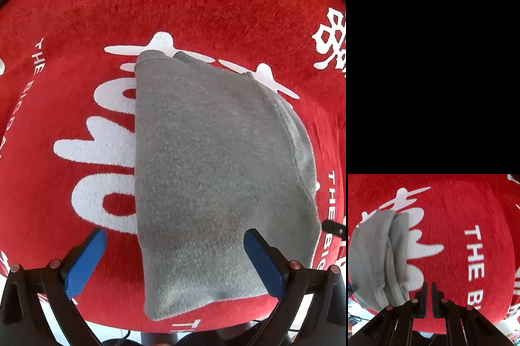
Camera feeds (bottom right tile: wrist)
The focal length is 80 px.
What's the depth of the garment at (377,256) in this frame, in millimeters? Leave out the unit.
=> 113
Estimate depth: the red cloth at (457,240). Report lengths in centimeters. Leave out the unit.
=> 14.1
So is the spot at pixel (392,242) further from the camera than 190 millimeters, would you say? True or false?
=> False.
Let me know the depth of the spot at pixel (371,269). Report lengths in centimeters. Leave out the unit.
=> 11.3
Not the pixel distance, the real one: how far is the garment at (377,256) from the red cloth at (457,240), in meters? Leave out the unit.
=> 0.142
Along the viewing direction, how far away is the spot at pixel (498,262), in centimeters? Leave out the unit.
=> 12.7
